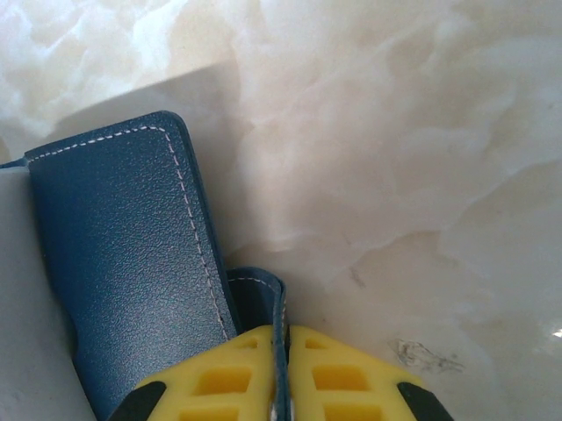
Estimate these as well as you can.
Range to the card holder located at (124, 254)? 88 millimetres
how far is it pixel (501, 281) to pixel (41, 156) 114 millimetres
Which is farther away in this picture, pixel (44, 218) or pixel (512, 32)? pixel (44, 218)
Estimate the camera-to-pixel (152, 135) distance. 77 millimetres
